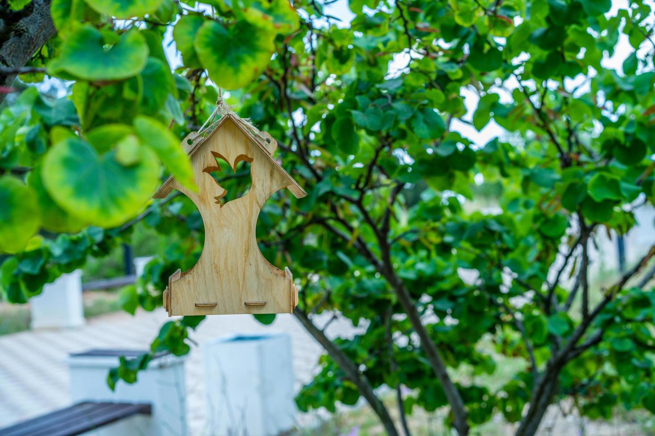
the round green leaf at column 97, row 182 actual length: 83 millimeters
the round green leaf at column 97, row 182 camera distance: 630 millimeters
